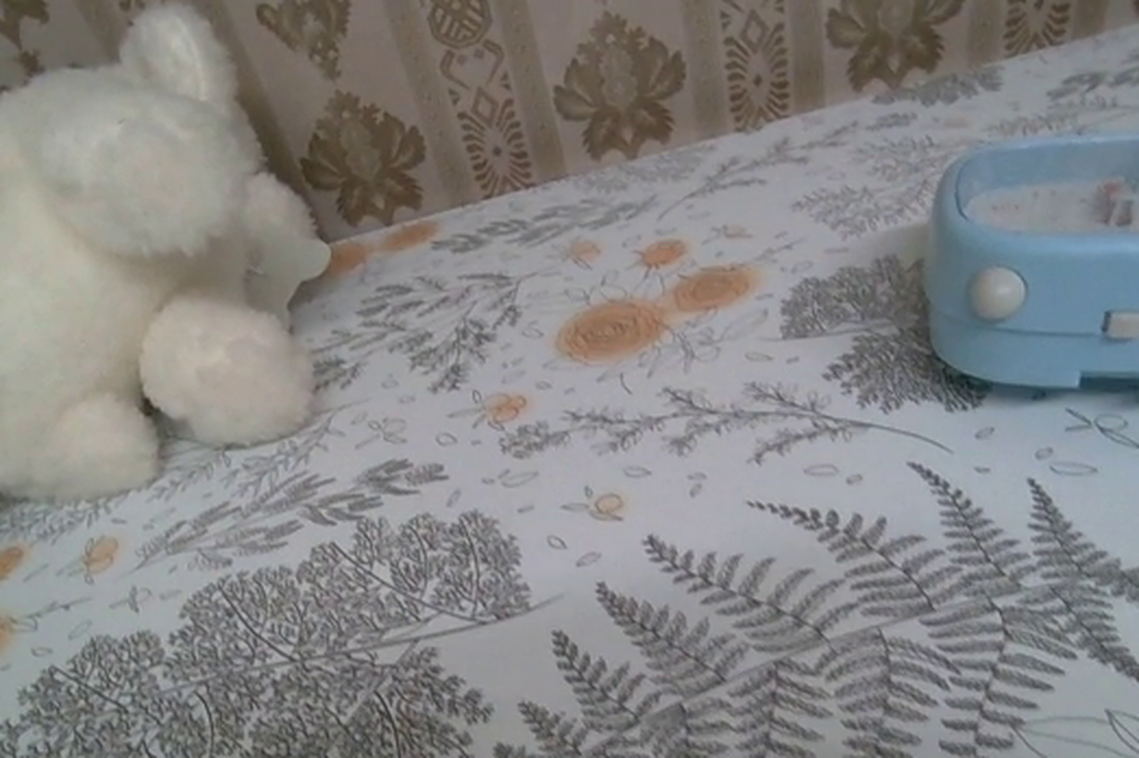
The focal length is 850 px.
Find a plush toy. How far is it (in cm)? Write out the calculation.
Position in the image: (49, 242)
Edges: (6, 93), (136, 486)
Span in pixels = sqrt((136 - 6)^2 + (486 - 93)^2) = 414 px
Real span: about 13.7 cm
Distance from the camera = focal length * real span / span in pixels = 850 * 13.7 / 414 = 28.1 cm
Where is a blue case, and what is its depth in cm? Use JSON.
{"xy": [1094, 264], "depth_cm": 19.2}
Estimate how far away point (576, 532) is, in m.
0.237
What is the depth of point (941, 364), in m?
0.251
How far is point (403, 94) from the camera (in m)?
0.437
